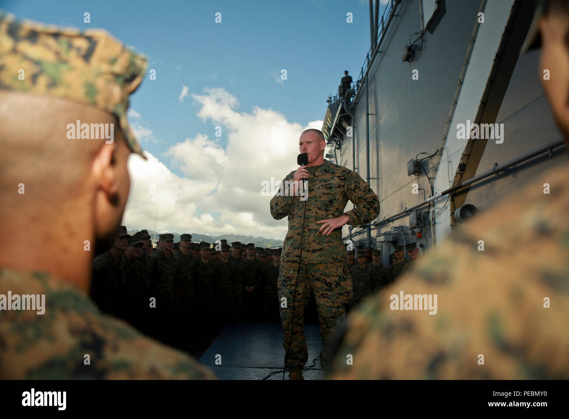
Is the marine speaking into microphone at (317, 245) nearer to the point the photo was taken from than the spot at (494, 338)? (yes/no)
no
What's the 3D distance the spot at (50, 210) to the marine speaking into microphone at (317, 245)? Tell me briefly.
Looks like 2006 millimetres.
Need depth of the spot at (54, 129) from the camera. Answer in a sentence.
It's 988 millimetres away.
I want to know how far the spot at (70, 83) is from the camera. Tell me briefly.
1002 millimetres from the camera.
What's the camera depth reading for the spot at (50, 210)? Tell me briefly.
Roughly 979 millimetres from the viewpoint.
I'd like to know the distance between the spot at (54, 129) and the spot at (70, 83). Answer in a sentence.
The distance is about 128 millimetres.
